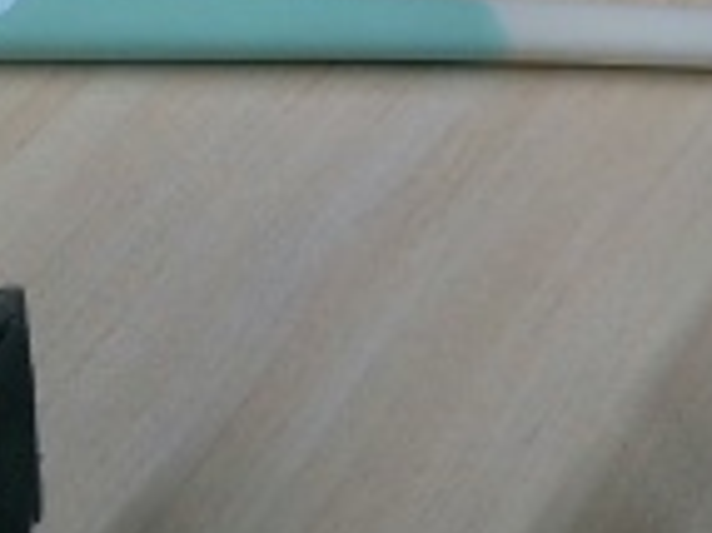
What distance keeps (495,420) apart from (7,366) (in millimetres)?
60

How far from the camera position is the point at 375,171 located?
0.140 m

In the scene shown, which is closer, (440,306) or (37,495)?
(37,495)

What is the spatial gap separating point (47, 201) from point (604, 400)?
7.3 cm

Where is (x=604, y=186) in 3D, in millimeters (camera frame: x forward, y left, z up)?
(141, -32, 10)

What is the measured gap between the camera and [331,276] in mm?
134

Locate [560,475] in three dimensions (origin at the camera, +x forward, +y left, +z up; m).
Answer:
(0.123, -0.023, -0.024)

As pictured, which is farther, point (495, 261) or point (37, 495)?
point (495, 261)

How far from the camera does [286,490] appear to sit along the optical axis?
0.398ft

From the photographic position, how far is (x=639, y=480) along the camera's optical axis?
0.124 m

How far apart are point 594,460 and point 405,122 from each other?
0.165 ft

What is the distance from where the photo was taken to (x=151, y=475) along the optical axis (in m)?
0.121

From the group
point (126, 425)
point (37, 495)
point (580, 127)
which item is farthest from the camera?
point (580, 127)

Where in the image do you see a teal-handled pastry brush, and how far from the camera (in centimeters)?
(440,27), 14.4 centimeters

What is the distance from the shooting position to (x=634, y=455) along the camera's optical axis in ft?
0.409

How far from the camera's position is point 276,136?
0.466 feet

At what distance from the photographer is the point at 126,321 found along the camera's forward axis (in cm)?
13.0
